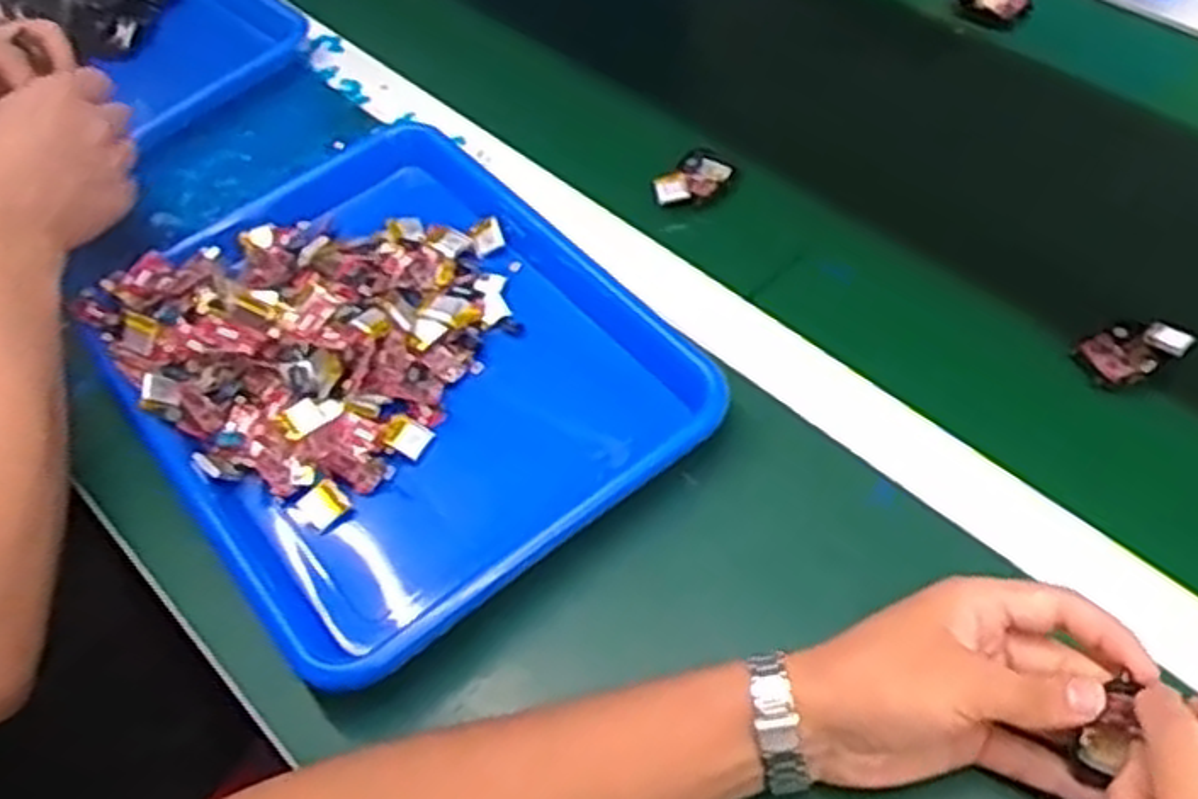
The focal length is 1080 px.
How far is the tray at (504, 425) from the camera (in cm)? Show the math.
Opposite edges: (289, 664), (703, 354)
Physical span ~ 29.6 cm
Span in pixels = sqrt((703 - 289)**2 + (664 - 354)**2) = 517 px
Depth = focal length * physical span / span in pixels = 1080 * 29.6 / 517 = 61.8 cm
